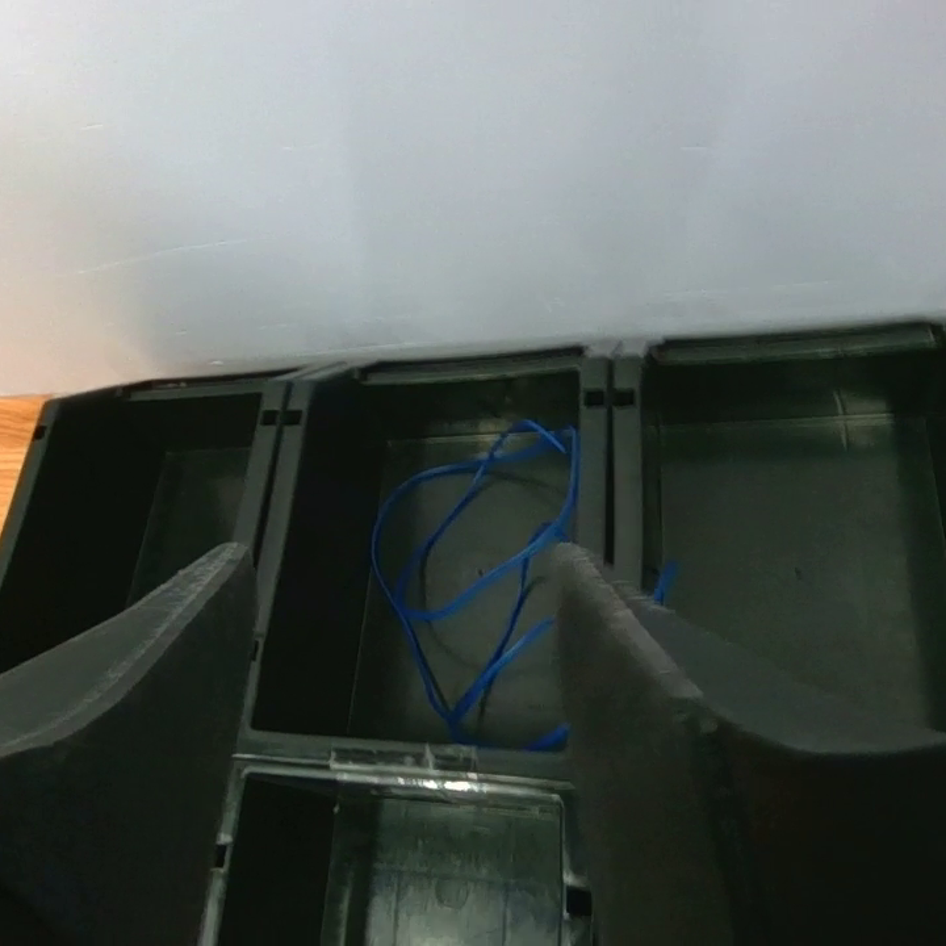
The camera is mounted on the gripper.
claw tip to the black divided tray located at (817, 464) distance: 24.0 cm.
